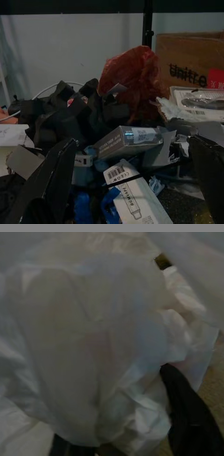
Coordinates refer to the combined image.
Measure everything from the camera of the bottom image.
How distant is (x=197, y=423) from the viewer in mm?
68

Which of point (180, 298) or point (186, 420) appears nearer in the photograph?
point (186, 420)

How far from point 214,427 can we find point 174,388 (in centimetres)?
1.9

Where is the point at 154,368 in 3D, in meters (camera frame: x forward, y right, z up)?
(0.086, 0.019, -0.011)

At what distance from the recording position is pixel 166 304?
0.378ft

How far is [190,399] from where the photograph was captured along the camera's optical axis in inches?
2.97

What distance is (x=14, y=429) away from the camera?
0.362 ft

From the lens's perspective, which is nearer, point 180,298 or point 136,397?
point 136,397

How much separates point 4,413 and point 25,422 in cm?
1.8

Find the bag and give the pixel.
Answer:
(82, 338)

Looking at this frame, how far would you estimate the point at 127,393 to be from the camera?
3.10 inches

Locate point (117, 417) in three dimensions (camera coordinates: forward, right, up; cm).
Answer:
(7.7, 0.2, -3.0)

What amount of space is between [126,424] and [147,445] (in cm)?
1.1

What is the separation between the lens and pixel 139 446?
7.5 cm

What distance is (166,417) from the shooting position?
7.7 cm

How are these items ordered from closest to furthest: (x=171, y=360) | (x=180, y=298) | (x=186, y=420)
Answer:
(x=186, y=420), (x=171, y=360), (x=180, y=298)

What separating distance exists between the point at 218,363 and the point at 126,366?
2.96 inches

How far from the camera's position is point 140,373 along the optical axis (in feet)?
0.268
